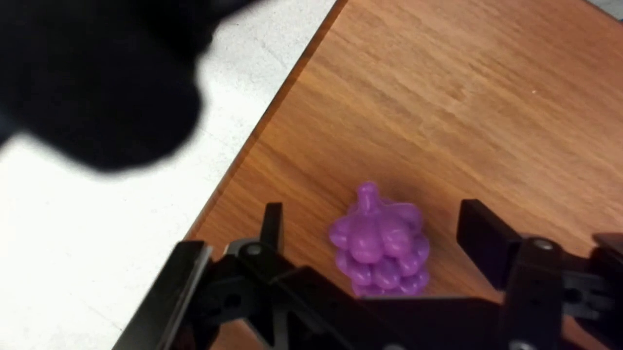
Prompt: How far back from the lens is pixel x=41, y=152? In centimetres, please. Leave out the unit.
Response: 20.2

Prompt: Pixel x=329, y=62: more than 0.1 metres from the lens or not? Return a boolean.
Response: true

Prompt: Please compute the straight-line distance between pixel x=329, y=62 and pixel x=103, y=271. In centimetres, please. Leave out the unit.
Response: 17.2

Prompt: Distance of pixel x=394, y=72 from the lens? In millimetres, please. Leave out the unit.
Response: 181

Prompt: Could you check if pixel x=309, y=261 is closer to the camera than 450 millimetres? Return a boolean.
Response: true

